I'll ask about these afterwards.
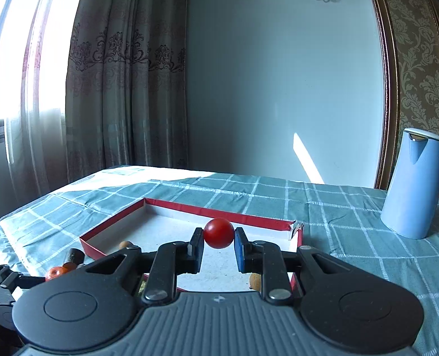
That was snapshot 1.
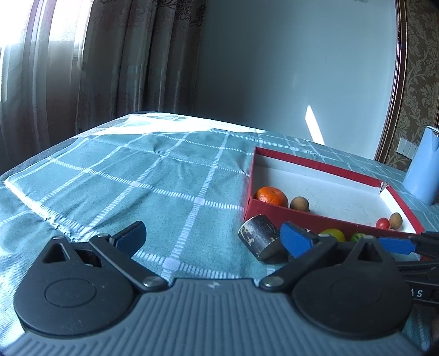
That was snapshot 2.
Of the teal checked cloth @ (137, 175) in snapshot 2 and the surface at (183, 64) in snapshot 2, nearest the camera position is the teal checked cloth @ (137, 175) in snapshot 2.
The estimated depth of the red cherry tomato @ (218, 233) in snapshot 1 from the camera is 12 cm.
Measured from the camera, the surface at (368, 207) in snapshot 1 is 46 cm away.
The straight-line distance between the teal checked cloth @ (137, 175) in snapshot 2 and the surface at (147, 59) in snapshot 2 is 82 cm.
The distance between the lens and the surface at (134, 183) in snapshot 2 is 26 cm.
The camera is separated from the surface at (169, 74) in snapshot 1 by 124 cm.
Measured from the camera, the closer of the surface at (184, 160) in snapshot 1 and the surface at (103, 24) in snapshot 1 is the surface at (103, 24) in snapshot 1.
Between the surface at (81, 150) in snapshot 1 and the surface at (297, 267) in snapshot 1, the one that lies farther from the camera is the surface at (81, 150) in snapshot 1.
